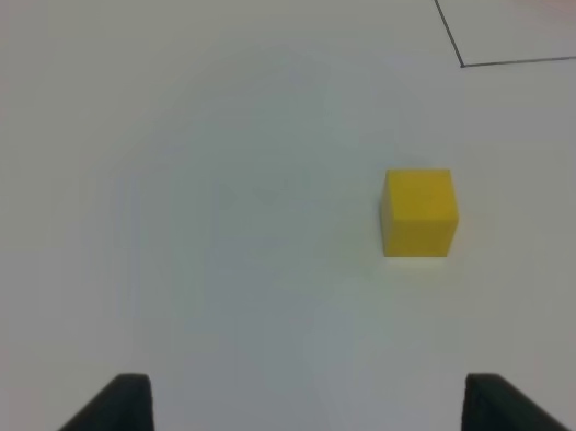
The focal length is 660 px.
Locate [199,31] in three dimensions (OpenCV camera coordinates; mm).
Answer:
(-64, -134, 490)

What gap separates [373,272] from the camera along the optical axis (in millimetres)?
346

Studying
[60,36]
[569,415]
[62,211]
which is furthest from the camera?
[60,36]

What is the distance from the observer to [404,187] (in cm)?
35.2

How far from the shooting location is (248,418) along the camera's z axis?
29.4cm

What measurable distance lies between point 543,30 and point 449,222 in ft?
0.751

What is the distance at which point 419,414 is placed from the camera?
0.294m

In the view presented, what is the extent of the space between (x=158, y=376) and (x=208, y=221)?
9.5cm

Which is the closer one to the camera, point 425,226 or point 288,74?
point 425,226

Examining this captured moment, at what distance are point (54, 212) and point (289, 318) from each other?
150 mm

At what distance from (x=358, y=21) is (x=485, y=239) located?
214mm

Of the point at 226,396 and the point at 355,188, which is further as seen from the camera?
the point at 355,188

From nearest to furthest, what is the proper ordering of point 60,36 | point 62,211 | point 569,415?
point 569,415
point 62,211
point 60,36

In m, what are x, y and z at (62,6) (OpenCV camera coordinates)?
(-0.171, -0.159, 0.514)

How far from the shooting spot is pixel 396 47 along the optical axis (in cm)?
47.4

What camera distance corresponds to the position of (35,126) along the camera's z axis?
1.391ft

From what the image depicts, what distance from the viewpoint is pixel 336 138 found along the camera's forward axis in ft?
1.350

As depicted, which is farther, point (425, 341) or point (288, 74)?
point (288, 74)

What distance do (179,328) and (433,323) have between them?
0.124m

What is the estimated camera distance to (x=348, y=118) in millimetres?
424

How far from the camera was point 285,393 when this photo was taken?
0.990 ft

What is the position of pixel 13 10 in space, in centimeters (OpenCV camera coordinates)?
(-20.7, -15.5, 51.1)

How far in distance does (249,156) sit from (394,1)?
0.653 ft
